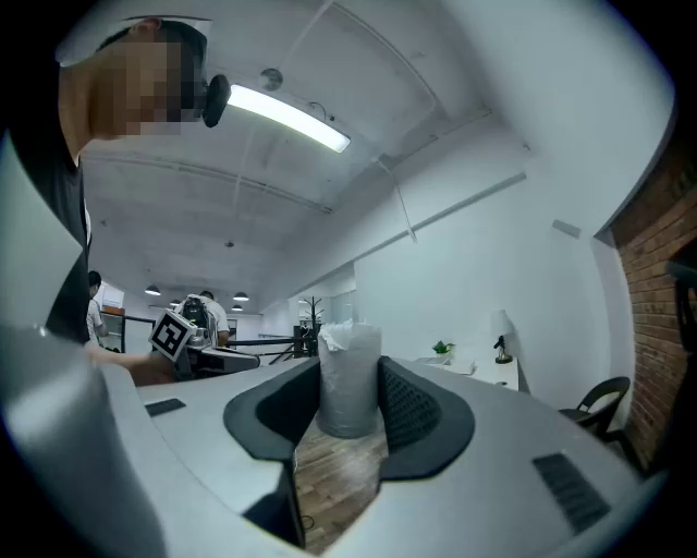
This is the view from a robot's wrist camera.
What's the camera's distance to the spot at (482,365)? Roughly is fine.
around 0.9m
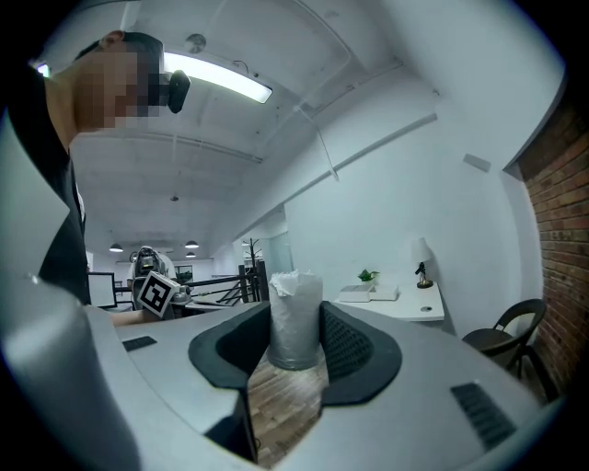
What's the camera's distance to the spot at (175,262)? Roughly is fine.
around 5.6m
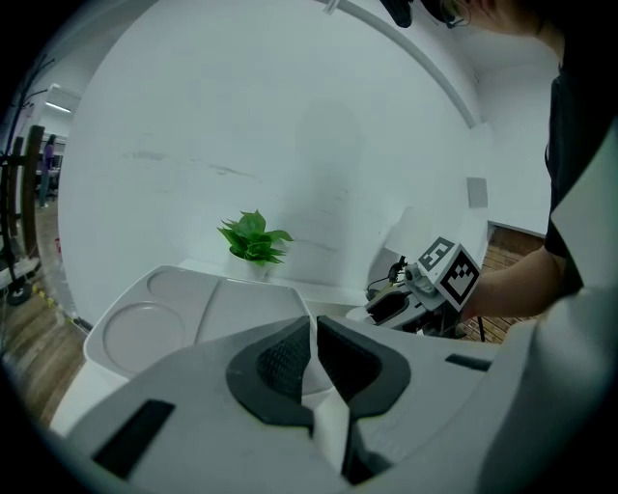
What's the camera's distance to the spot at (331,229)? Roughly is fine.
around 0.5m
